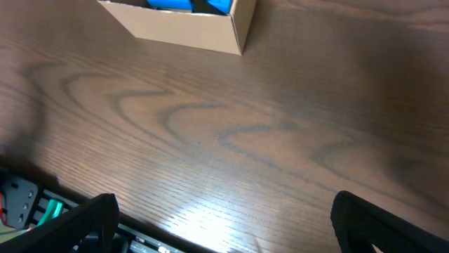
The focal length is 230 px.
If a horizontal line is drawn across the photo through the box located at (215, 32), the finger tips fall below it.
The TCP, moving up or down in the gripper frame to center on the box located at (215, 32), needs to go 5.8 cm up.
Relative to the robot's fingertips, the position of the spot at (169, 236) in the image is lower.
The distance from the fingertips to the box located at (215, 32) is 25.9 cm.
